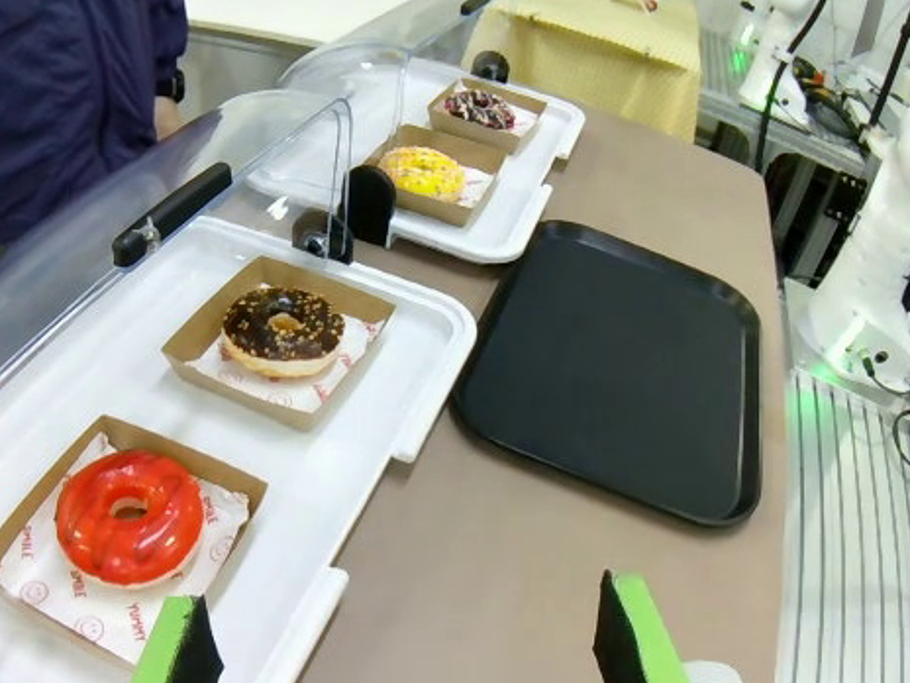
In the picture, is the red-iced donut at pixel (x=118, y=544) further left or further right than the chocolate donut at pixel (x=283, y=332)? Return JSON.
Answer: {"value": "left"}
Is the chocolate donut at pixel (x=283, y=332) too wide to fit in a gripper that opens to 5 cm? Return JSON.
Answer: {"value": true}
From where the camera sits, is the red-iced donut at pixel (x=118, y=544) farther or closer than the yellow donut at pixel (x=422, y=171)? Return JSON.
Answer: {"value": "closer"}
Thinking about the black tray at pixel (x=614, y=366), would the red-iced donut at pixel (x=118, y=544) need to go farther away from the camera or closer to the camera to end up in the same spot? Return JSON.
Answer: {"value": "farther"}
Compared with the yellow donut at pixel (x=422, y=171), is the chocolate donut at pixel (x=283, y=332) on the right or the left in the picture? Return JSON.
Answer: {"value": "left"}
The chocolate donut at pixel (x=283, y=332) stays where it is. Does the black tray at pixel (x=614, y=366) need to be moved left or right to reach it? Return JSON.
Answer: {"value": "left"}
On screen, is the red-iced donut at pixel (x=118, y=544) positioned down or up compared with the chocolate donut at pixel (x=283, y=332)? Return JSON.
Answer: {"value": "down"}
